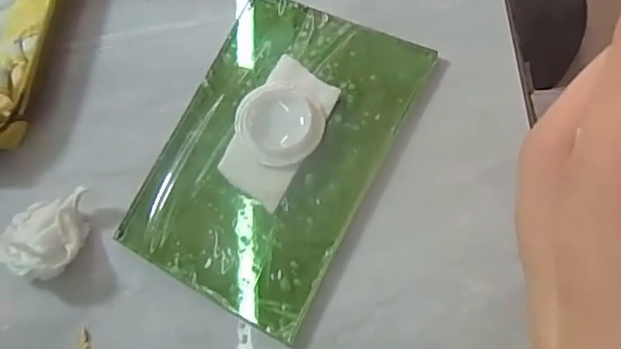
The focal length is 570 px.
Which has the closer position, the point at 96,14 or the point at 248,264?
the point at 248,264

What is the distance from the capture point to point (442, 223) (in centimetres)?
17.5

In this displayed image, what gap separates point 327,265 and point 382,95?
58mm

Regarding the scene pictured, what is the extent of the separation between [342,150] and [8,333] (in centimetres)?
11.7

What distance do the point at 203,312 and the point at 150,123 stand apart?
0.221ft

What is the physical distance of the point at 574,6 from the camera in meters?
0.923

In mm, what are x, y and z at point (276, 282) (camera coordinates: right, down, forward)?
(-10, 32, 170)

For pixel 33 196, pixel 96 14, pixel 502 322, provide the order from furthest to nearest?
1. pixel 96 14
2. pixel 33 196
3. pixel 502 322

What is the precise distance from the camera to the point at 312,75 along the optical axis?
7.43 inches

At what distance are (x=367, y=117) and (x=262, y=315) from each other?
0.229ft

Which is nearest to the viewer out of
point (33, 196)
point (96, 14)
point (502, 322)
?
point (502, 322)

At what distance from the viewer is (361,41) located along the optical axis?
19.3cm

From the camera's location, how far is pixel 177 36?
20.6cm

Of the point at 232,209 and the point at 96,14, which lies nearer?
the point at 232,209

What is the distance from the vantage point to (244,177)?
17.9 cm

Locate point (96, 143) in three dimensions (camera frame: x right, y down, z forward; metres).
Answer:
(-0.073, -0.011, 0.195)

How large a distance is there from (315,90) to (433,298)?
0.246 ft

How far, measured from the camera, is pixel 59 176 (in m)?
0.193

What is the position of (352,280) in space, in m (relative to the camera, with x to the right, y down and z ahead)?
(0.013, 0.032, 0.171)

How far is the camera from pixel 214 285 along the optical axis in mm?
171

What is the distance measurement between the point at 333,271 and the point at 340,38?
79 millimetres

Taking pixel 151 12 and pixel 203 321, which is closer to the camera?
pixel 203 321

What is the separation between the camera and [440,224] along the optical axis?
0.573 ft
